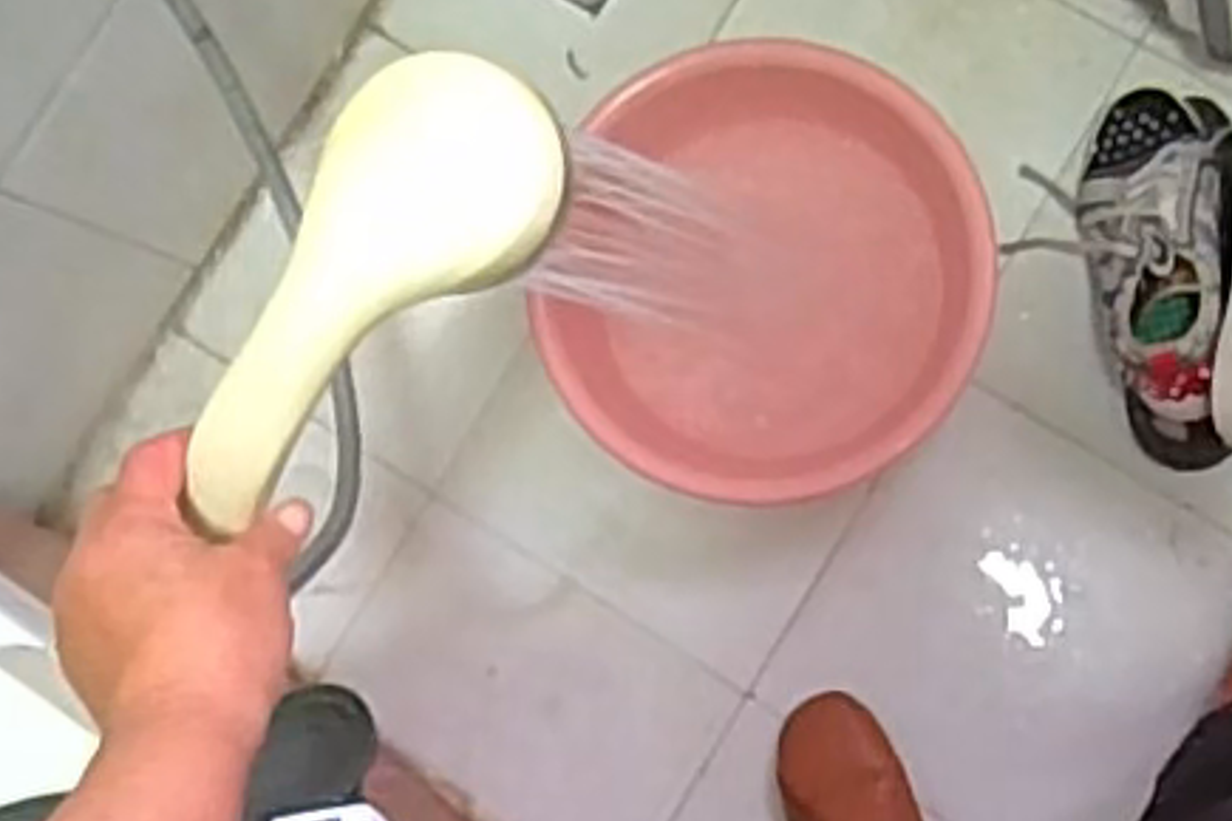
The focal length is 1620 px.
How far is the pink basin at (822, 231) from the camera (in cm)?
123.9
